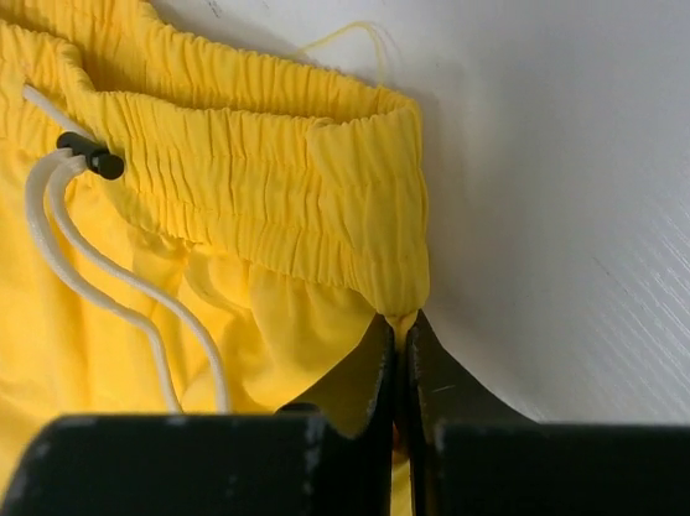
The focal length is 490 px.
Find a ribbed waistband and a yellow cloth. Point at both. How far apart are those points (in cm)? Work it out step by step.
Ribbed waistband: pixel (276, 161), depth ≈ 16.1 cm
Yellow cloth: pixel (268, 201), depth ≈ 16.6 cm
Difference in the image plane ≈ 1.3 cm
Depth difference = 16.6 - 16.1 = 0.5 cm
Distance = √(difference in the image plane² + depth difference²) = √(1.3² + 0.5²) = 1.4 cm
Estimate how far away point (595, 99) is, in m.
0.138
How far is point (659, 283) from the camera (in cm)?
14.2
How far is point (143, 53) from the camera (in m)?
0.175
